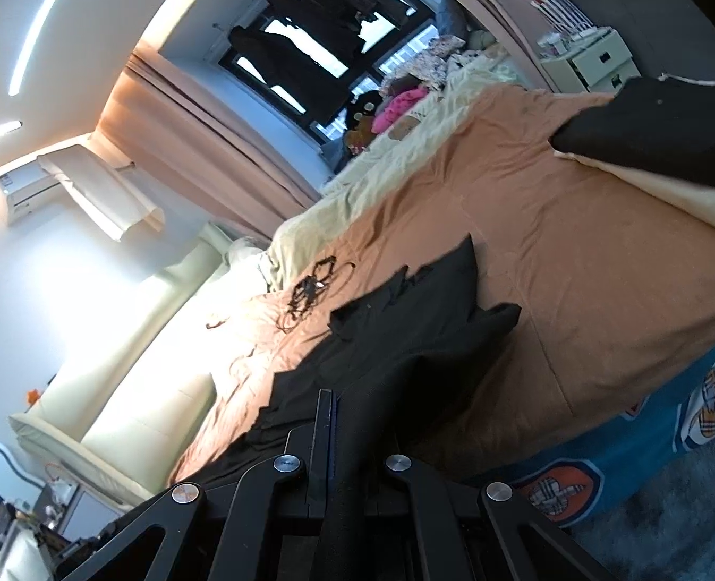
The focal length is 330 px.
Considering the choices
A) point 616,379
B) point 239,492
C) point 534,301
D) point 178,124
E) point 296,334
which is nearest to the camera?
point 239,492

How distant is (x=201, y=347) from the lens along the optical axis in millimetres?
1445

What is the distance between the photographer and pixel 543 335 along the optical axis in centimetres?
31.6

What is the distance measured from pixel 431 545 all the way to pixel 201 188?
2312 millimetres

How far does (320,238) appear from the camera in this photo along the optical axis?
4.775 feet

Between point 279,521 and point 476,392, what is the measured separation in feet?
1.00

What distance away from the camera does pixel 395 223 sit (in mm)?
1047

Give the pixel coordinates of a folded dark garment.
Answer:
[662, 130]

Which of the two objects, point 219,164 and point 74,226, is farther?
point 219,164

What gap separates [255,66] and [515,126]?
1.89 meters

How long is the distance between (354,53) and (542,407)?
7.338 ft

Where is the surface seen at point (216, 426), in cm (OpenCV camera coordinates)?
(-47.7, 45.7, 97.6)

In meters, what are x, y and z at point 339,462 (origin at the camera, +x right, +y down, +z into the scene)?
(-0.005, 0.047, 0.082)

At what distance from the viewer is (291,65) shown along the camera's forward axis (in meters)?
1.86

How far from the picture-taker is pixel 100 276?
4.627 ft

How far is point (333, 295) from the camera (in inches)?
41.34

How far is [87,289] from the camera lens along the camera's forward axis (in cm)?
130.7

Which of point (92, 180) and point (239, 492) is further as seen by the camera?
point (92, 180)
